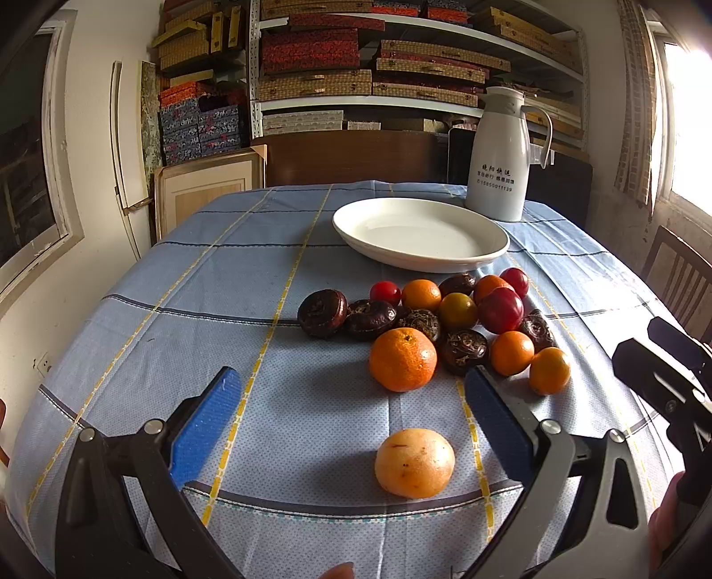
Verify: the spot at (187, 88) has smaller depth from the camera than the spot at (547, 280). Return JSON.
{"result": false}
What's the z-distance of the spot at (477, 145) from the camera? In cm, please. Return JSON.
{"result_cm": 47.9}
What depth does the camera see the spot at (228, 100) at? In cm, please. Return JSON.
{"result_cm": 112.2}
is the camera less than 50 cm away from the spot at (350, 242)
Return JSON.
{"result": true}
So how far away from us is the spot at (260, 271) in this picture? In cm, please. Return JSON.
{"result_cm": 32.8}
